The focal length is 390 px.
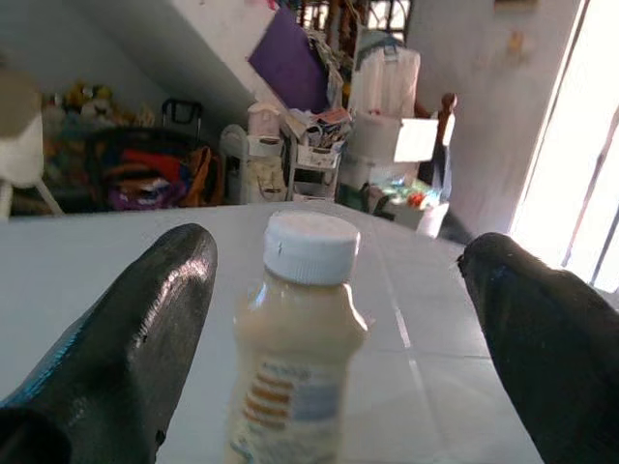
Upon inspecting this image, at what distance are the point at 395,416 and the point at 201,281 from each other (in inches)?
8.60

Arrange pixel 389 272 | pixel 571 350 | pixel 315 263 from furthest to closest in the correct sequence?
1. pixel 389 272
2. pixel 315 263
3. pixel 571 350

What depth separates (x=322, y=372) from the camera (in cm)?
14.3

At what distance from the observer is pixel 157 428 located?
0.070 meters

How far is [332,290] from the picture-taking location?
5.61 inches

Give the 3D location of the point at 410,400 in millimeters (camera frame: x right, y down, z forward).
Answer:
(70, 123, 274)

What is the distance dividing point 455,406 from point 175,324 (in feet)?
0.858

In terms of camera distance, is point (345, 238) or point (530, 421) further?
point (345, 238)

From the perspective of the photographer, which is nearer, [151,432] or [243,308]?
[151,432]

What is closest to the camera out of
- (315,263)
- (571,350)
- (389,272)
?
(571,350)

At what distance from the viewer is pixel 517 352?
0.079m

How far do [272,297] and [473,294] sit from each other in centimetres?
7.3

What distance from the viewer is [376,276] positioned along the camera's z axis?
1.581 feet

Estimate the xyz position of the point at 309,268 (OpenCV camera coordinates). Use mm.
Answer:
(0, 15, 137)

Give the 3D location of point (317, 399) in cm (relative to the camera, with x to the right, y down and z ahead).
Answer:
(0.2, 6.5, 14.4)

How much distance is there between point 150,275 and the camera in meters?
0.072

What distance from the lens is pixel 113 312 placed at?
0.205 ft

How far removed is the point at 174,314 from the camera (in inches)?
2.90

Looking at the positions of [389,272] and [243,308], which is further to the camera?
[389,272]

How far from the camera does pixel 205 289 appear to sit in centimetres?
9.3

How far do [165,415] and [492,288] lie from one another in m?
0.072
